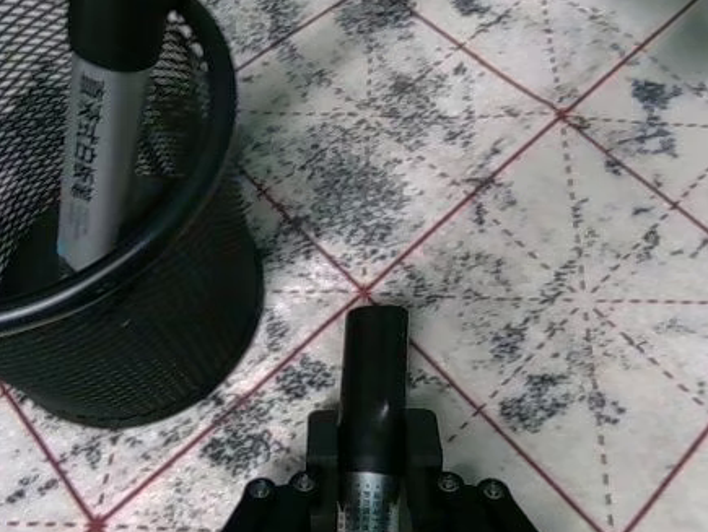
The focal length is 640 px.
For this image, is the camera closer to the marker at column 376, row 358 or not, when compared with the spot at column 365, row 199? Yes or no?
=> yes
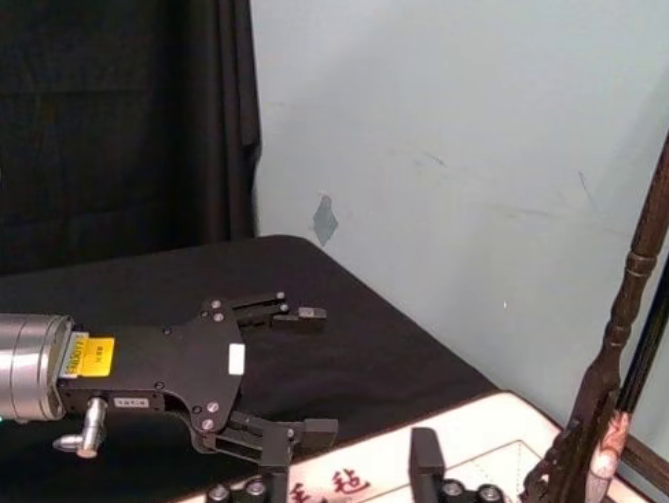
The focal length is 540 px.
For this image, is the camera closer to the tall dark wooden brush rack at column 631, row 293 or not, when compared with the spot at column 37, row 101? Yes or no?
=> yes
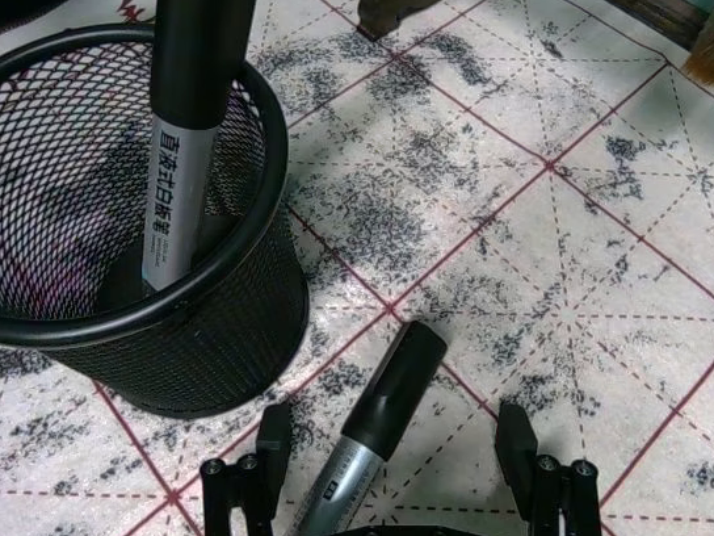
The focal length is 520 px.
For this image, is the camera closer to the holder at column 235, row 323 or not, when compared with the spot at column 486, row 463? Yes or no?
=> yes
